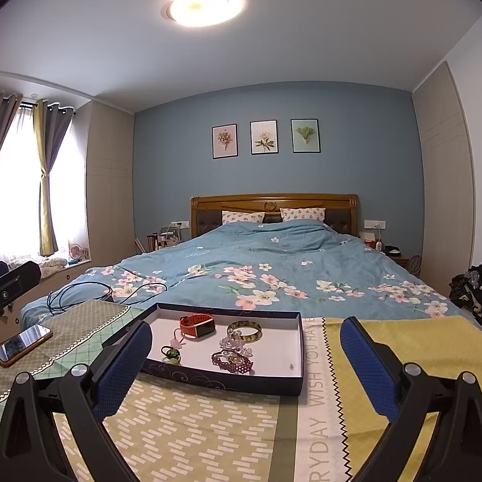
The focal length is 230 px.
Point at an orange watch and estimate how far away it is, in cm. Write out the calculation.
Location: (196, 325)
Opposite edges: (180, 329), (214, 321)
Apparent span = sqrt((214 - 180)^2 + (329 - 321)^2) = 35 px
Actual span: about 6.3 cm
Distance from the camera = focal length * actual span / apparent span = 230 * 6.3 / 35 = 41.4 cm
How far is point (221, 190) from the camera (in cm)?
256.7
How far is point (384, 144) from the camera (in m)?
2.004
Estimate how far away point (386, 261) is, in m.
1.155
